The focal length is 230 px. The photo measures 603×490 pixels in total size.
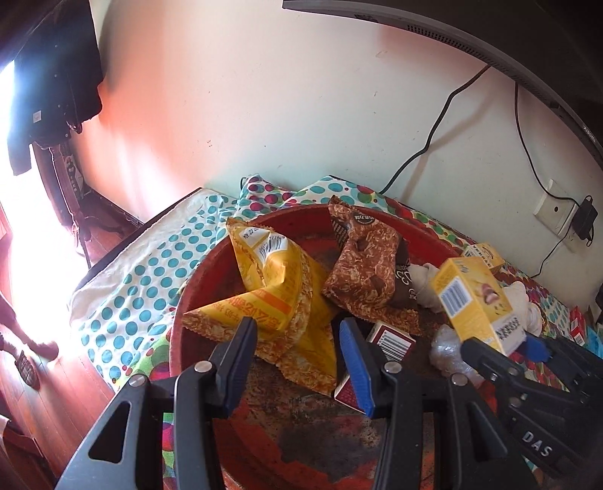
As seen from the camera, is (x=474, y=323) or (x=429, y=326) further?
(x=429, y=326)

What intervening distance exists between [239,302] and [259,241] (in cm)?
5.5

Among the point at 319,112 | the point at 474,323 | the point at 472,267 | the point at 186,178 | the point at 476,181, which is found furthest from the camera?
the point at 186,178

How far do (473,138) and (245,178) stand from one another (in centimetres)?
48.6

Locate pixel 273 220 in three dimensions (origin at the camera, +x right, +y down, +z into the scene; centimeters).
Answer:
(-2.5, -4.2, 24.0)

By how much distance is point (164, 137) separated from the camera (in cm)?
56.5

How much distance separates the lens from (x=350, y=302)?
0.542 feet

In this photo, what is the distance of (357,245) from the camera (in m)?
0.190

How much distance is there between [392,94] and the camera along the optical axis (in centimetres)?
28.4

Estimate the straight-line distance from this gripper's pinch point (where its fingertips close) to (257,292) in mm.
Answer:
28

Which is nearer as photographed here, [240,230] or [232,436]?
[232,436]

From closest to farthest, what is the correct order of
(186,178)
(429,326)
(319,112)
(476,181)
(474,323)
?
(474,323) → (429,326) → (476,181) → (319,112) → (186,178)

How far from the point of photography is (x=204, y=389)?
64 mm

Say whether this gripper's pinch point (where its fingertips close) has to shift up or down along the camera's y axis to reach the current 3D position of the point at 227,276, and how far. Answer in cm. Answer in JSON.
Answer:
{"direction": "up", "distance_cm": 2.0}

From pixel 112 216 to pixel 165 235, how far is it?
3.435ft

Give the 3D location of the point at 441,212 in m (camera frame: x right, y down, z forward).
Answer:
(0.270, -0.089, 0.367)

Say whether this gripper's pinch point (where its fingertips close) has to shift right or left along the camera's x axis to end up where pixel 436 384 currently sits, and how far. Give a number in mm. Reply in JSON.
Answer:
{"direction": "right", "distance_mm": 52}

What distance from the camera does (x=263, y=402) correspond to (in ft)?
0.479

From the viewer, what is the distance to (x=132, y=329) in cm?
29.7

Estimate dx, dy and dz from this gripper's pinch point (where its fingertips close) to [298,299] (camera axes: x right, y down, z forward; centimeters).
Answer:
(0.1, -1.1, 0.6)

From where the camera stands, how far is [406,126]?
1.017ft

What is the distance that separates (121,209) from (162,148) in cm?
75.8

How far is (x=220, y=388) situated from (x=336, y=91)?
1.422 feet

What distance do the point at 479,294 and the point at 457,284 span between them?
20mm

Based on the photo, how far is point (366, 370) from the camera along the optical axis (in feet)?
0.248

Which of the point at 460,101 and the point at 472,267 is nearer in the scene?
the point at 472,267

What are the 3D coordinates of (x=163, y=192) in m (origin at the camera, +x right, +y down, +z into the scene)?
(-0.496, -0.252, 0.731)
